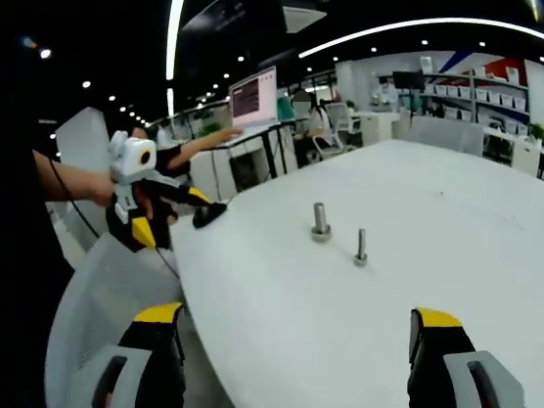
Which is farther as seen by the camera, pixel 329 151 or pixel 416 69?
pixel 416 69

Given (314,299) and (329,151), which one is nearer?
(314,299)

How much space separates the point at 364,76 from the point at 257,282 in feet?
16.079

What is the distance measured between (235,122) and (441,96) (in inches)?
176.18

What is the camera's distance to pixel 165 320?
0.251 ft

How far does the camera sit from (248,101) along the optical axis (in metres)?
0.877

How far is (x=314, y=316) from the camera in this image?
22.0cm

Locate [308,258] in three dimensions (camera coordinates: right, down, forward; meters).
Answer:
(0.058, 0.087, 0.318)

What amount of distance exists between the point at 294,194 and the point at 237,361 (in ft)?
1.451

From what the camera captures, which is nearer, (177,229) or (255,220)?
(255,220)

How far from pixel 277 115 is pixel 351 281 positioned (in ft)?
2.206

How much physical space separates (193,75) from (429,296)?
203.49 inches

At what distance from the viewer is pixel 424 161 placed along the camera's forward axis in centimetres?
62.6

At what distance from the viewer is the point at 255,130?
2.456 feet

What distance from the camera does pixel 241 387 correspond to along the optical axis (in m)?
0.150

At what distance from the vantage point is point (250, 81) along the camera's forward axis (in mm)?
844

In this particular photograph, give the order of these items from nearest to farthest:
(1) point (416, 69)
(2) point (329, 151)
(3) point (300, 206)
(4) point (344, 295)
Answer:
1. (4) point (344, 295)
2. (3) point (300, 206)
3. (2) point (329, 151)
4. (1) point (416, 69)

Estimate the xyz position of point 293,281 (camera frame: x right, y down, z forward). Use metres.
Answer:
(0.029, 0.110, 0.282)

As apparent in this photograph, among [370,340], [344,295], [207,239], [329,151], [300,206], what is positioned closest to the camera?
[370,340]

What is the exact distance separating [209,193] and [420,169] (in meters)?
1.882

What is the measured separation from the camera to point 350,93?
394.7 centimetres

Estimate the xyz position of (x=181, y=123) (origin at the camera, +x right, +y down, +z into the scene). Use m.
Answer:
(-2.074, -1.846, 4.178)

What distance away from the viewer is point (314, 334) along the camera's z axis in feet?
0.648
